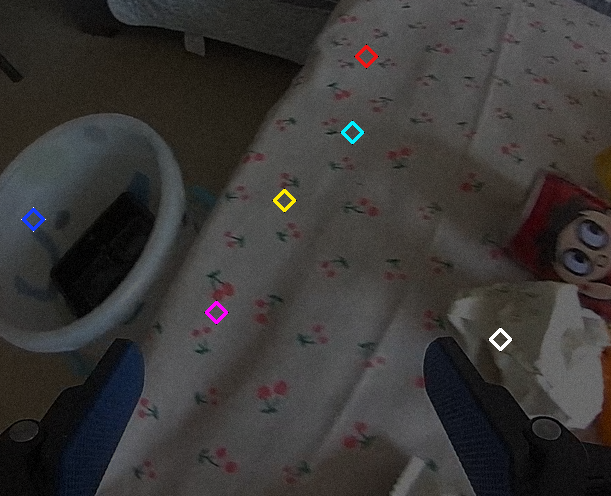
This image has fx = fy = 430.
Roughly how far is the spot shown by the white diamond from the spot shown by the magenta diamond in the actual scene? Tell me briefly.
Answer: Around 14.2 centimetres, point to point.
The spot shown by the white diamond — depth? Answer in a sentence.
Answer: It's roughly 16.7 centimetres from the lens.
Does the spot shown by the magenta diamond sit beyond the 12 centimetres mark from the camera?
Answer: yes
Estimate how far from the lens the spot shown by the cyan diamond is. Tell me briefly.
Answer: Looks like 26.0 centimetres.
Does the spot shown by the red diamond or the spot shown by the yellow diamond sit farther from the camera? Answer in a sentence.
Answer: The spot shown by the red diamond is farther.
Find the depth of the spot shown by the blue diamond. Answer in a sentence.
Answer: It's about 32.8 centimetres away.
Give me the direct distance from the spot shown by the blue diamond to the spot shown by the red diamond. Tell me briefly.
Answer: Somewhere around 31.7 centimetres.
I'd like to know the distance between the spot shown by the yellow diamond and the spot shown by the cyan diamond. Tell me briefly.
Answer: Roughly 6.4 centimetres in a straight line.
